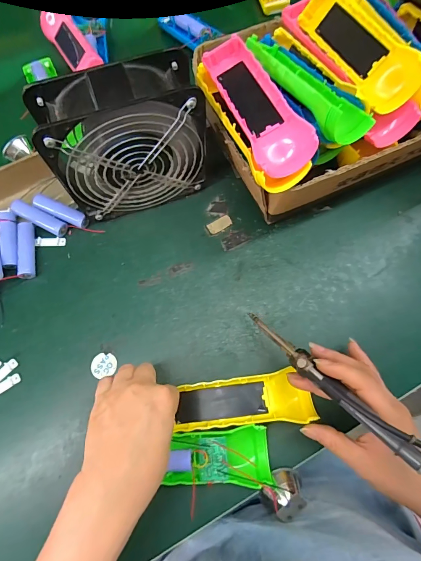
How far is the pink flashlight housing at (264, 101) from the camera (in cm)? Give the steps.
Endpoints: (207, 51), (302, 168)
Physical size ≈ 13.7 cm
Size in pixels = √((302 - 207)² + (168 - 51)²) = 151 px
Focal length ≈ 320 px
Depth = focal length × physical size / size in pixels = 320 × 13.7 / 151 = 29.0 cm
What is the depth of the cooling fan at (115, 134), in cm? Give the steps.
Endpoints: (33, 145), (205, 102)
Physical size ≈ 18.4 cm
Size in pixels = √((205 - 33)² + (145 - 102)²) = 177 px
Depth = focal length × physical size / size in pixels = 320 × 18.4 / 177 = 33.3 cm
